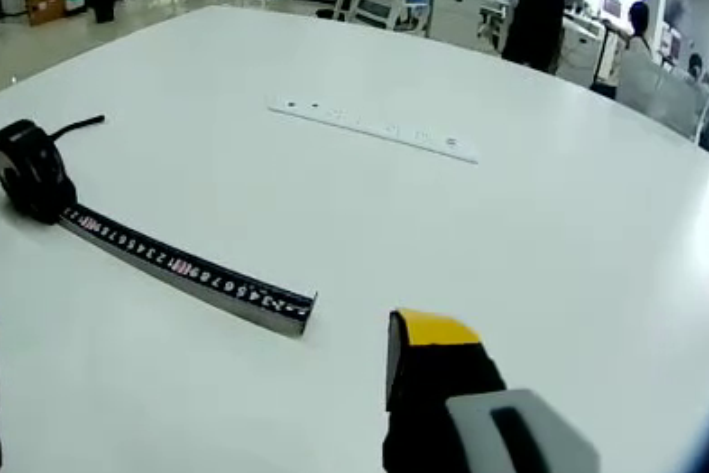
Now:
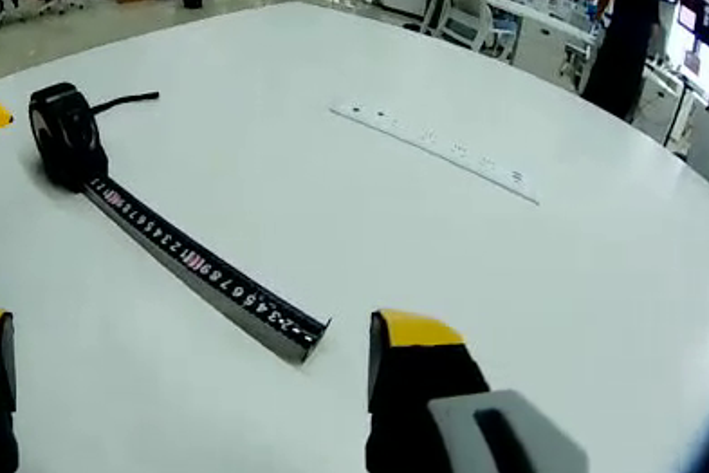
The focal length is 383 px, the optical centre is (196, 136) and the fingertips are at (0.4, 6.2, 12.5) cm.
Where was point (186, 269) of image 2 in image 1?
[177, 276]
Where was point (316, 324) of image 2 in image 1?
[304, 299]
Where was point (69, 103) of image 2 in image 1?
[33, 140]
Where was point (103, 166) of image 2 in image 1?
[72, 195]
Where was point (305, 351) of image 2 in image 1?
[302, 323]
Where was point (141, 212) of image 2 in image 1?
[120, 232]
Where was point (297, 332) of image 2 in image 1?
[290, 310]
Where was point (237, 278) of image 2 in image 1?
[225, 275]
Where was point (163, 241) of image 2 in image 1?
[148, 255]
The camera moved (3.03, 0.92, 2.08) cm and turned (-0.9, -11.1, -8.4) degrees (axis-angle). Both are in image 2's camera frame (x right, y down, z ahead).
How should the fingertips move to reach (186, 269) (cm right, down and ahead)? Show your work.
Same point in image 1: (177, 276)
Lens distortion: small
Corrected for the turn = (177, 276) rotated by (0.9, 11.1, 8.4) degrees = (231, 271)
Parallax in x = 231 − 186 = 45 px
Pixels from centre = 231 − 196 = 35 px
Depth = (focal length × move right − pixels from centre × move ahead) / parallax = (383 × 3.03 − 35 × 2.08) / 45 = (1160.49 − 72.8) / 45 = 1087.69 / 45 = 24.2 cm
Right of the camera ≈ -0.6 cm
Down from the camera ≈ 8.8 cm
From the fingertips = (right, down, depth) − fingertips = (-0.6, 8.8, 24.2) − (0.4, 6.2, 12.5) = (-1.0, 2.6, 11.7) cm
Between the fingers? no
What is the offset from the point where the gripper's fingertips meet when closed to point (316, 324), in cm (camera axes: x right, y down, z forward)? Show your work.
Same point in image 1: (304, 299)
Lens distortion: too large to triangulate
Depth ≈ 19.9 cm
Right of the camera ≈ 7.1 cm
Down from the camera ≈ 11.1 cm
From the fingertips = (right, down, depth) − fingertips = (7.1, 11.1, 19.9) − (0.4, 6.2, 12.5) = (6.7, 4.9, 7.4) cm
Between the fingers? no
